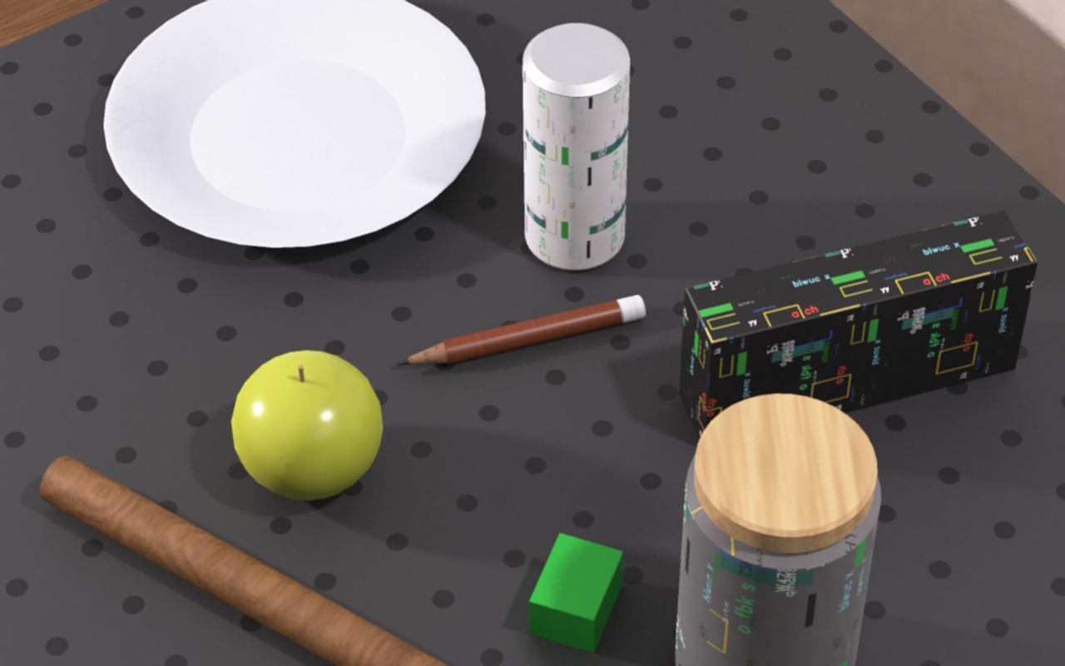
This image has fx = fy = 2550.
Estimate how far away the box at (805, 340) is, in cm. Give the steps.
Physical size ≈ 17.7 cm
Opposite edges: (681, 371), (1032, 285)
Apparent size = sqrt((1032 - 681)^2 + (371 - 285)^2) = 361 px
Depth = focal length * physical size / apparent size = 2550 * 17.7 / 361 = 125.0 cm
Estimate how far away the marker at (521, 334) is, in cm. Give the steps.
Physical size ≈ 13.2 cm
Opposite edges: (396, 363), (644, 306)
Apparent size = sqrt((644 - 396)^2 + (363 - 306)^2) = 254 px
Depth = focal length * physical size / apparent size = 2550 * 13.2 / 254 = 132.5 cm
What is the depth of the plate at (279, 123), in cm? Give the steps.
Physical size ≈ 20.6 cm
Opposite edges: (104, 123), (482, 123)
Apparent size = 482 - 104 = 378 px
Depth = focal length * physical size / apparent size = 2550 * 20.6 / 378 = 139.0 cm
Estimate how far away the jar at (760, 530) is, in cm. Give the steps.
Physical size ≈ 8.1 cm
Opposite edges: (683, 526), (874, 538)
Apparent size = sqrt((874 - 683)^2 + (538 - 526)^2) = 191 px
Depth = focal length * physical size / apparent size = 2550 * 8.1 / 191 = 108.1 cm
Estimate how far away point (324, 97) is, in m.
1.432
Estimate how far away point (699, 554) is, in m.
1.085
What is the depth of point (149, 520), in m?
1.212
